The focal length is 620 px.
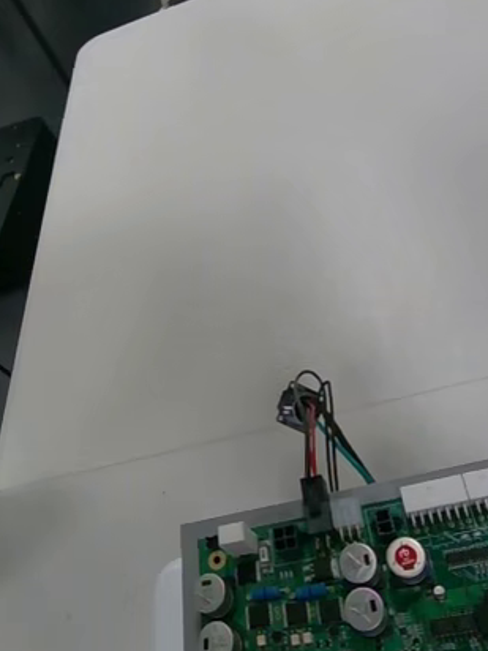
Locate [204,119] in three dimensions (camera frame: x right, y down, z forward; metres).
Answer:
(-0.056, -0.292, 0.856)

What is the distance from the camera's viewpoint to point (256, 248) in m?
0.68

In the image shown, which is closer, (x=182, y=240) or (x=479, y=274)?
(x=479, y=274)

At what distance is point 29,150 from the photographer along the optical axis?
6.752 ft

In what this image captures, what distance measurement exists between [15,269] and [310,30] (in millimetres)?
1276

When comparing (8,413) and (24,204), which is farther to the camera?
(24,204)

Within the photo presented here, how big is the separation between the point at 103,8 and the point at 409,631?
3.30 metres

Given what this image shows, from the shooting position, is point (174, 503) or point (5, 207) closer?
point (174, 503)

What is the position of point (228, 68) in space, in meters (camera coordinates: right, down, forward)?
(-0.024, -0.391, 0.913)

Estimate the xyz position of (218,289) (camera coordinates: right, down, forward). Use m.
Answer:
(-0.027, -0.039, 0.660)

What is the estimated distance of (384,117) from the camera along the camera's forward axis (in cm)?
73.1

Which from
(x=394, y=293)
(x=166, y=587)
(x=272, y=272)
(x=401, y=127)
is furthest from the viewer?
(x=401, y=127)

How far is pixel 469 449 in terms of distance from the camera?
479 mm

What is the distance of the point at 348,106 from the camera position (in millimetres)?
766

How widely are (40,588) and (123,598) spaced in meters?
0.08

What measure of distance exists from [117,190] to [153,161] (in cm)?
6.4

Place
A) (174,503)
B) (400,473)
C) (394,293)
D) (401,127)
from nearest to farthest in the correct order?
(400,473), (174,503), (394,293), (401,127)

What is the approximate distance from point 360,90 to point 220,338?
1.280 feet

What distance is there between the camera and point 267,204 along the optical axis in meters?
0.71

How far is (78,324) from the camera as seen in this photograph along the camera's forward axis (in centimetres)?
70.0

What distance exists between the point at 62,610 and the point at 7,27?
352.0 cm

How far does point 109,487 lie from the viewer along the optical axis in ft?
1.86

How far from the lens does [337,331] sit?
580 millimetres
